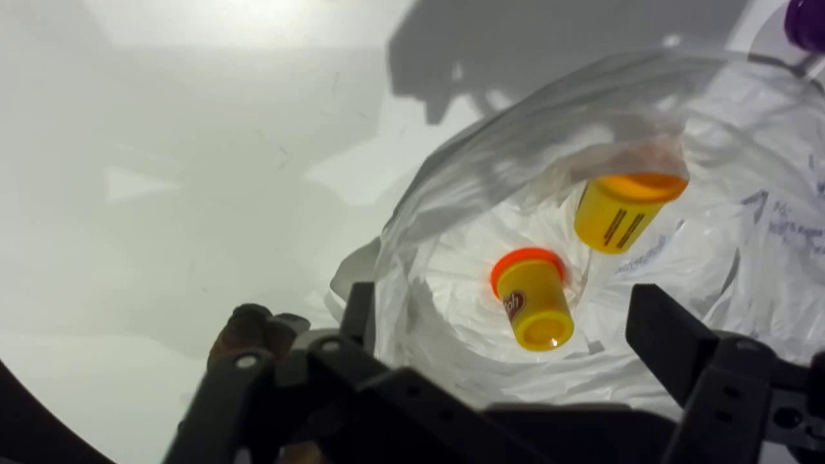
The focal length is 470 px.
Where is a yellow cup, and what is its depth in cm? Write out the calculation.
Pixel: (528, 272)
Edges: (523, 249), (539, 351)
Size in pixels = sqrt((539 - 523)^2 + (351 - 249)^2) = 103 px
Real size: about 6.8 cm
Distance = focal length * real size / size in pixels = 470 * 6.8 / 103 = 31.0 cm
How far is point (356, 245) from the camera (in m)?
0.322
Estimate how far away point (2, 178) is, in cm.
27.5
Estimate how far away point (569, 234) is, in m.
0.318
